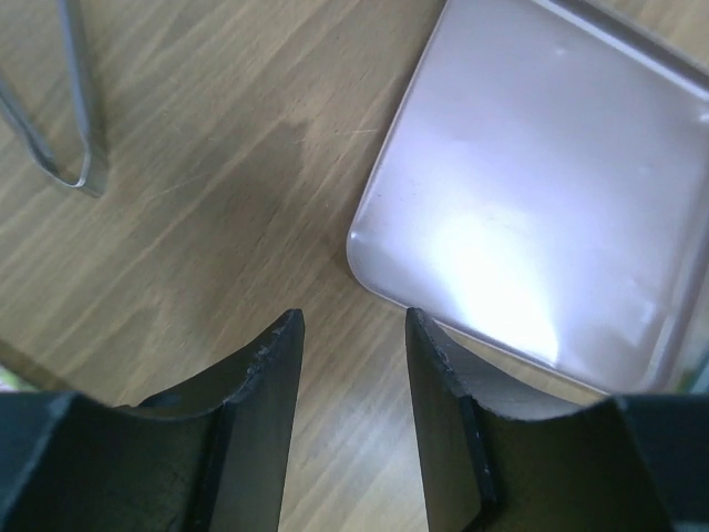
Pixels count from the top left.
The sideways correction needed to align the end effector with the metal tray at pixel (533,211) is 9.2 centimeters to the right.
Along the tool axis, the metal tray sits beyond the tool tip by 8.3 centimeters.
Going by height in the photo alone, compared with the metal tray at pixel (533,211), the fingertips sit lower.
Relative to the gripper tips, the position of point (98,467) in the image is lower.
